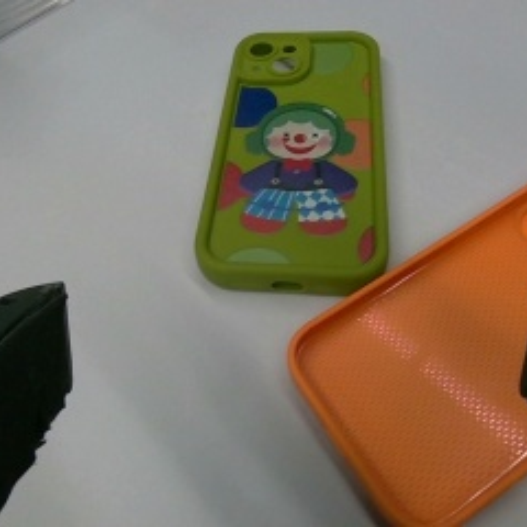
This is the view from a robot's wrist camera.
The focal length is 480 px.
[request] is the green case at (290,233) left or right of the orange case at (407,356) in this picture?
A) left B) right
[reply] A
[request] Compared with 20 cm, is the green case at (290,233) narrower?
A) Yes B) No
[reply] A
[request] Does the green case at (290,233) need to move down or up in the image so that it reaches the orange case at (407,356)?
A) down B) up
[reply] A
